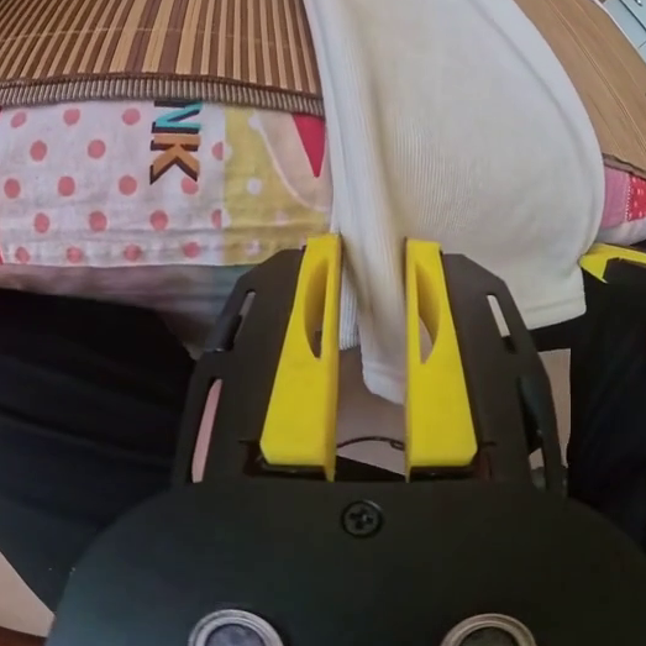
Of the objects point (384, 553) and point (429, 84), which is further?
point (429, 84)

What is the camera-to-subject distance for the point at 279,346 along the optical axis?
0.087 metres

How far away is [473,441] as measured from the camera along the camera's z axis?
66 mm

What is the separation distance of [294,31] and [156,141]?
12.0 centimetres

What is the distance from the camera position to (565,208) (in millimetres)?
215

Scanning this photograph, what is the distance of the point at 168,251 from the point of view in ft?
0.540

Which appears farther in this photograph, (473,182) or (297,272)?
(473,182)

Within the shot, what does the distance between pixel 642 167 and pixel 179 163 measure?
1.955ft

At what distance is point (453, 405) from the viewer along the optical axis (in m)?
0.072

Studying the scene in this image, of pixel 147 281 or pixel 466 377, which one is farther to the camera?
pixel 147 281

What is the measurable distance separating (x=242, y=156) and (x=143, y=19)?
4.44 inches

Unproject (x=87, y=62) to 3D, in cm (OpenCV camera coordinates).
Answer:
(-12.9, -12.2, 12.4)

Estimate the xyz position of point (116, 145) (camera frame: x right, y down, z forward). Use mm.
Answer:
(-100, -77, 135)

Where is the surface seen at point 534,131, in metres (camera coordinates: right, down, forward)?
(0.158, -0.139, 0.202)

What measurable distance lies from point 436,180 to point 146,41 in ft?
0.605

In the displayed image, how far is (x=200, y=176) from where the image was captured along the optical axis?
154mm

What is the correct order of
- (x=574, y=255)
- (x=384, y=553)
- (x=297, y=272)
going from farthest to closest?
(x=574, y=255)
(x=297, y=272)
(x=384, y=553)

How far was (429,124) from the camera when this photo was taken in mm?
175

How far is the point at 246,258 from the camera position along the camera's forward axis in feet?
0.595

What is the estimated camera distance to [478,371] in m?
0.077

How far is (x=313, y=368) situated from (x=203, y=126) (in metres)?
0.136

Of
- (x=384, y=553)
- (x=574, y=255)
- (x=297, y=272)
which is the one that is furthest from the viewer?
(x=574, y=255)

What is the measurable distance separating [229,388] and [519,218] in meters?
0.216
